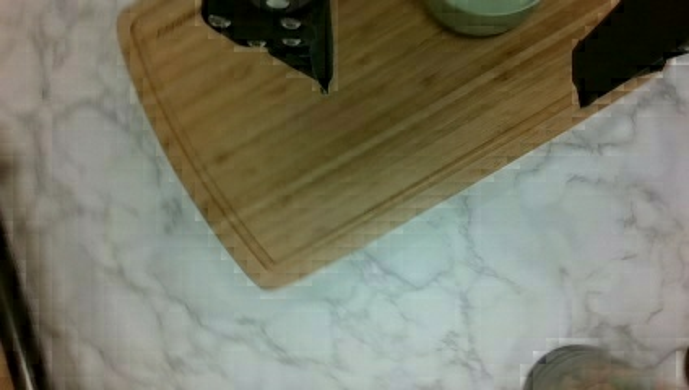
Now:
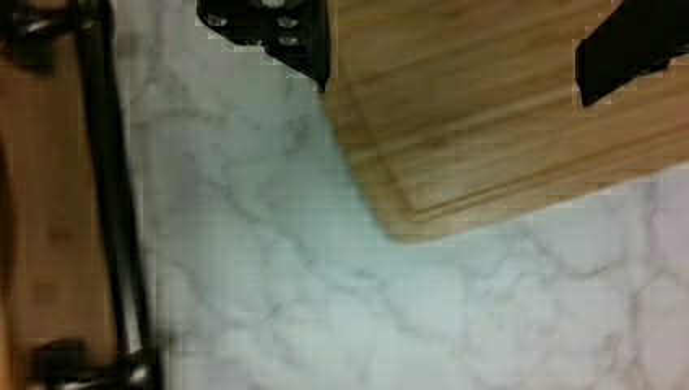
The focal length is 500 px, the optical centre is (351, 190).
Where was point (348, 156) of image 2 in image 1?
[213, 225]
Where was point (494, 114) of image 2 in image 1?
[327, 168]
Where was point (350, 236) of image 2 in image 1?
[229, 291]
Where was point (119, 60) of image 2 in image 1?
[7, 175]
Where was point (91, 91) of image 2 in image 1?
out of view
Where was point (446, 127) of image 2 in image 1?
[289, 186]
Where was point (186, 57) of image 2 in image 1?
[64, 162]
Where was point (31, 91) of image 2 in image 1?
out of view
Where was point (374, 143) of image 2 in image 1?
[233, 210]
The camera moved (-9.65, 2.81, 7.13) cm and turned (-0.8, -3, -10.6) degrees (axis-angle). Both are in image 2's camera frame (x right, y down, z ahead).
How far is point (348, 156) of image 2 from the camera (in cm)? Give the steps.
Match in image 1: (213, 225)
Lens distortion: small
With the camera's turn undone = (213, 225) rotated by (0.8, 3, 10.6) degrees = (237, 194)
Disparity in x = 237 - 348 = -111 px
Pixels from centre = 237 - 351 = -114 px
Depth = (focal length · move right - pixels from centre · move ahead) / disparity = (500 · (-9.65) - (-114) · 7.13) / (-111) = (-4825 - (-812.82)) / (-111) = -4012.18 / (-111) = 36.1 cm
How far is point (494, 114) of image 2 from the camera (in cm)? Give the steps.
Match in image 1: (327, 168)
Lens distortion: small
With the camera's turn undone = (327, 168) rotated by (0.8, 3, 10.6) degrees = (358, 159)
Disparity in x = 358 - 494 = -136 px
Pixels from centre = 358 - 351 = 7 px
Depth = (focal length · move right - pixels from centre · move ahead) / disparity = (500 · (-9.65) - 7 · 7.13) / (-136) = (-4825 - 49.91) / (-136) = -4874.91 / (-136) = 35.8 cm
